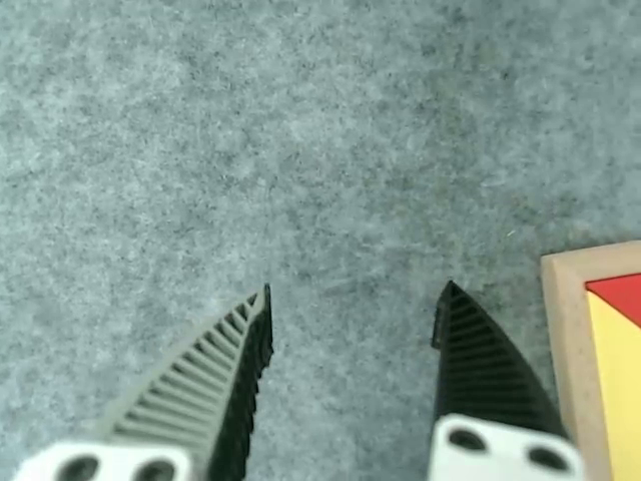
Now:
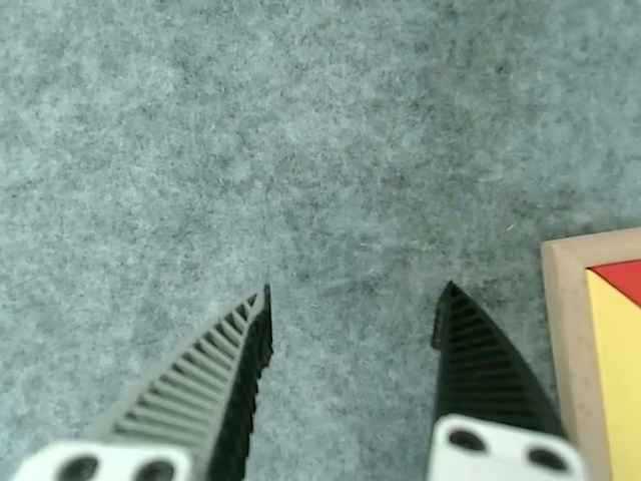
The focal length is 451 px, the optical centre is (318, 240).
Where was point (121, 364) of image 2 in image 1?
[118, 358]
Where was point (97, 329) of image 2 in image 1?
[95, 323]
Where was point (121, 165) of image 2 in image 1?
[124, 159]
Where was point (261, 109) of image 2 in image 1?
[267, 107]
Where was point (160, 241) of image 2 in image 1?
[162, 236]
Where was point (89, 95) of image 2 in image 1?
[94, 87]
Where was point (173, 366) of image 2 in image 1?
on the gripper
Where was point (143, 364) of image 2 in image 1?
[141, 359]
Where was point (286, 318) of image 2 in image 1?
[286, 317]
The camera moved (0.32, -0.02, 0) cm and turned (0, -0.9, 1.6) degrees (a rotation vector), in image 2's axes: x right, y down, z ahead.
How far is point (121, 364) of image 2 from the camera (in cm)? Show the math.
In image 1: (118, 358)
Lens distortion: small
Corrected for the turn = (118, 358) rotated by (0, 0.9, -1.6) degrees = (130, 363)
Disparity in x = 130 - 121 = 9 px, too small to triangulate
Depth by eye ~ 15.1 cm
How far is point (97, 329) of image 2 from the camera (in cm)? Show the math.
In image 1: (95, 323)
Lens distortion: small
Corrected for the turn = (95, 323) rotated by (0, 0.9, -1.6) degrees = (106, 328)
Disparity in x = 106 - 97 = 9 px, too small to triangulate
Depth by eye ~ 15.1 cm
